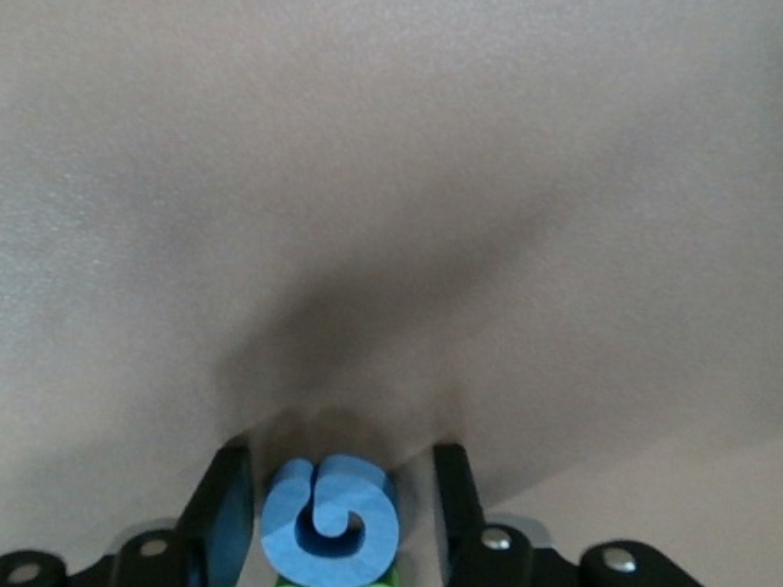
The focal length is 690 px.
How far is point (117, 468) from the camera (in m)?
0.155
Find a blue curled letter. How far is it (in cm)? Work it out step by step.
Location: (332, 540)
Edges: (261, 523), (397, 523)
Size in the image = 397 - 261 = 136 px
Physical size: about 2.9 cm
Distance from the camera = focal length * physical size / size in the image = 690 * 2.9 / 136 = 14.7 cm
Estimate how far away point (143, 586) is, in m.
0.103
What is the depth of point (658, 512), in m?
0.156
